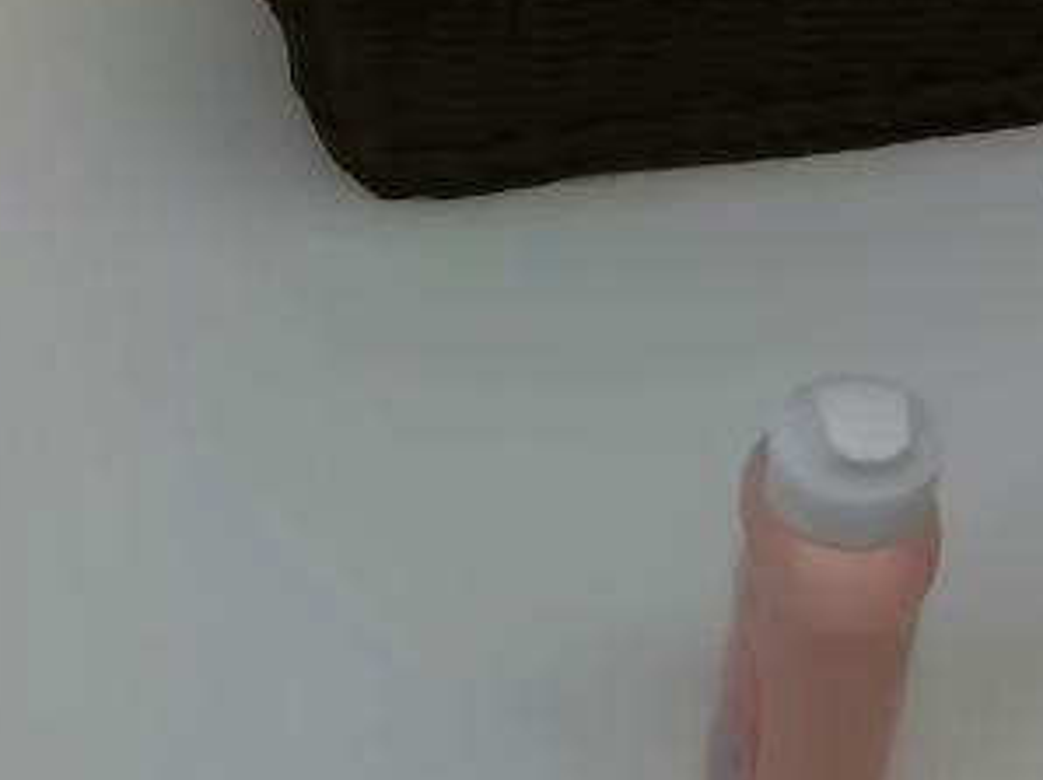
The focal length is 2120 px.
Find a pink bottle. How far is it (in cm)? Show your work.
Position in the image: (831, 641)
Endpoints: (730, 618), (911, 640)
Size in pixels = √((911 - 730)² + (640 - 618)²) = 182 px
Actual size ≈ 3.2 cm
Distance = focal length × actual size / size in pixels = 2120 × 3.2 / 182 = 37.3 cm
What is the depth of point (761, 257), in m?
0.546
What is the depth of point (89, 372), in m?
0.528
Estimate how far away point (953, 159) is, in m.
0.567
